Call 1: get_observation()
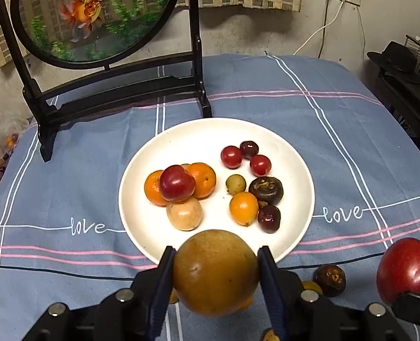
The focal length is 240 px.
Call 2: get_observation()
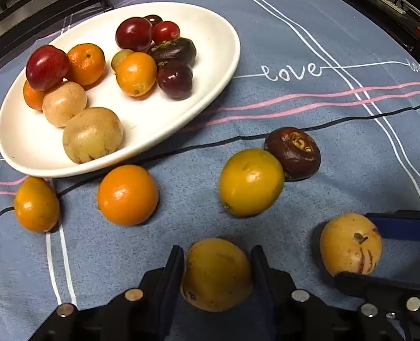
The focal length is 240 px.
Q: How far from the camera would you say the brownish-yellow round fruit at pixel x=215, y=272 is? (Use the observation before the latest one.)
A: 3.7 in
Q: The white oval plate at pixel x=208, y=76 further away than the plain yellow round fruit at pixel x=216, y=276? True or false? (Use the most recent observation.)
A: true
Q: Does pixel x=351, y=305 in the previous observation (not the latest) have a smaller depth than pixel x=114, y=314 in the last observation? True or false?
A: false
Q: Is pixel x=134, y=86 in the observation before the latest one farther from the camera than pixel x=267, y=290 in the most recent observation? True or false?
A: true
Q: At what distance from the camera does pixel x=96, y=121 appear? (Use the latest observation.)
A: 5.4 in
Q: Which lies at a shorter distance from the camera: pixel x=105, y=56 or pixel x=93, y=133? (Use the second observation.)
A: pixel x=93, y=133
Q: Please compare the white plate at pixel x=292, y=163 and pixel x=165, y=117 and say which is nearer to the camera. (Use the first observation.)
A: the white plate at pixel x=292, y=163
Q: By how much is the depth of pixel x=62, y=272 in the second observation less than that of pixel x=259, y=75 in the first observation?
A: 14.9 in
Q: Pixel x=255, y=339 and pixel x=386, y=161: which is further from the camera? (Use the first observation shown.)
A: pixel x=386, y=161
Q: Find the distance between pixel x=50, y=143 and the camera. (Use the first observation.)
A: 16.1 in
